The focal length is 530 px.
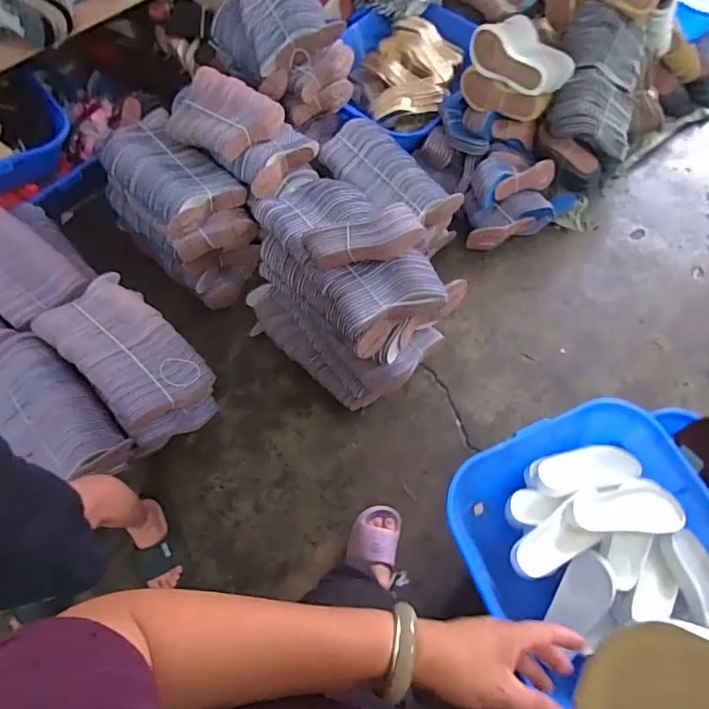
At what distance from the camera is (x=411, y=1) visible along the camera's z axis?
1.963m

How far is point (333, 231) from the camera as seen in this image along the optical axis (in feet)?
3.638

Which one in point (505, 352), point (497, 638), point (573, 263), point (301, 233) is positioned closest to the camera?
point (497, 638)

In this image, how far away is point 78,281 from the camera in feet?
4.824

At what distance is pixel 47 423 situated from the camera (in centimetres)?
116.5

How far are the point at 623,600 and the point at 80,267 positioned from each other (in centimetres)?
158.1

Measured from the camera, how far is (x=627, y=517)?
1063 millimetres

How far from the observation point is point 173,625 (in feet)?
1.130

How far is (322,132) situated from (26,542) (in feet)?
4.954

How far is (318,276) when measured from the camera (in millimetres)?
1126

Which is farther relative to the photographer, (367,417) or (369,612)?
(367,417)

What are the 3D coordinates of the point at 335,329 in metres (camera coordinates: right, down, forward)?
(-0.042, -0.051, 1.172)

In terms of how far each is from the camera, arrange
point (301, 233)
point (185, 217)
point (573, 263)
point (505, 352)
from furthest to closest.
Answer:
point (573, 263) > point (505, 352) > point (185, 217) > point (301, 233)

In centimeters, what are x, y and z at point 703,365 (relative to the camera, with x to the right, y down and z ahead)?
(101.3, 3.8, 153.7)

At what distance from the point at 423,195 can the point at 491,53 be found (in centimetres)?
45.6

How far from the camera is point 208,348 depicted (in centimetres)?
159.2

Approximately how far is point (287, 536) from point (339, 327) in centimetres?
59.9

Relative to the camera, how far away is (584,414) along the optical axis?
3.963 ft

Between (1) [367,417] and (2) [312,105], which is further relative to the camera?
(2) [312,105]

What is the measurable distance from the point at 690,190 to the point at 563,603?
1458mm

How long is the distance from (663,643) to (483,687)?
12.6 centimetres

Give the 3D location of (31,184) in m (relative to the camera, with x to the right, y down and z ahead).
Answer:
(-0.990, -0.514, 1.635)

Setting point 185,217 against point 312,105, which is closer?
point 185,217
